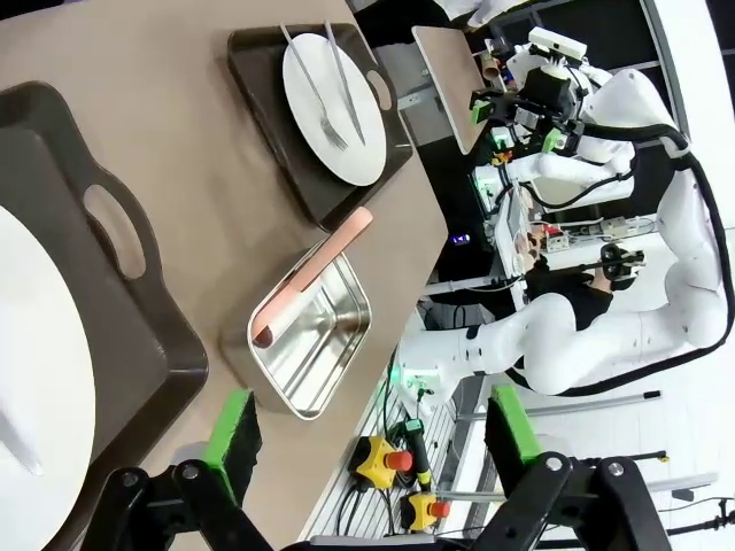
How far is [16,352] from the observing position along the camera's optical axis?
202mm

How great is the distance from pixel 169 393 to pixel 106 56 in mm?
314

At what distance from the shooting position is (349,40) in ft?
2.314

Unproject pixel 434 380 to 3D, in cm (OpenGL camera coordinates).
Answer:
(15.4, -22.3, -91.9)

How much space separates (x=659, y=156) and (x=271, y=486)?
15.119 feet

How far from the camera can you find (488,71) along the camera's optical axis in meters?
2.419

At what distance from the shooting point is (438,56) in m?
1.727

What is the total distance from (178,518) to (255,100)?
18.38 inches

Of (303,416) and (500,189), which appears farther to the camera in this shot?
(500,189)

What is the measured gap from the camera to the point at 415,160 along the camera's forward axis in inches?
34.61

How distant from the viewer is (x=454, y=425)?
1177mm

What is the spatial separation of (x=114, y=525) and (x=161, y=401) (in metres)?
0.254

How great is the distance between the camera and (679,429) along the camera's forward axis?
2.005m

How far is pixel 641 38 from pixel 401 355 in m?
3.928

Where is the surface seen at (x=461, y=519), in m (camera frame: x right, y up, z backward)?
(0.268, -0.674, -1.031)

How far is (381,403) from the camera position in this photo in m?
0.861

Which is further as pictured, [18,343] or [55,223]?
[55,223]

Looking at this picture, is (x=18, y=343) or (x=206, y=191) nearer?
(x=18, y=343)

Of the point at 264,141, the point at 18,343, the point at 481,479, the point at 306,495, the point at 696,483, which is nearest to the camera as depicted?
the point at 18,343

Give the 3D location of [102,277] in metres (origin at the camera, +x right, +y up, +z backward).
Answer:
(-0.208, 0.004, -0.284)

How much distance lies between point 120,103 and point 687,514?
8.867 feet

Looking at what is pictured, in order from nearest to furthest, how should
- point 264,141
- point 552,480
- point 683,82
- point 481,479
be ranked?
point 552,480
point 264,141
point 481,479
point 683,82

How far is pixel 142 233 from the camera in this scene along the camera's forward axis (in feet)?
0.951
